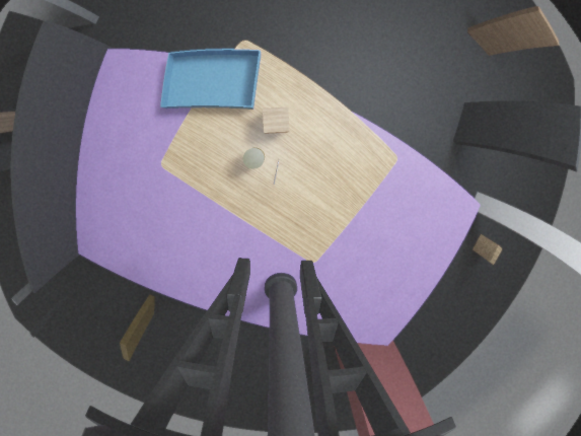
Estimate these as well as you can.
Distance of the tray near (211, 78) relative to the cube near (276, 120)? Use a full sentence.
The cube near (276, 120) and the tray near (211, 78) are 184 mm apart.
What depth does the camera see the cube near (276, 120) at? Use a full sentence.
From the viewpoint of this photo, the cube near (276, 120) is 397 mm away.
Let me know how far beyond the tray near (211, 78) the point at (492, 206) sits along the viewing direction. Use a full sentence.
Subtracting the depth of the tray near (211, 78) from that of the point at (492, 206) gives 844 mm.
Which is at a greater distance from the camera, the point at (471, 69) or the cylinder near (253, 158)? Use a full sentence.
Between the point at (471, 69) and the cylinder near (253, 158), the more distant from the lens is the point at (471, 69).
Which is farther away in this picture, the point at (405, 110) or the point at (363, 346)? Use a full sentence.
Comparing how far the point at (405, 110) and the point at (363, 346) are from the camera, the farther is the point at (363, 346).
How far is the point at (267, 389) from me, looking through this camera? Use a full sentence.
The estimated depth of the point at (267, 389) from the camera is 2064 mm.
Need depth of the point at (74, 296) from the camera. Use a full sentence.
The camera is separated from the point at (74, 296) by 1430 mm.
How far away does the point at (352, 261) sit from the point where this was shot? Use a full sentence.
The point at (352, 261) has a depth from the camera of 578 mm.
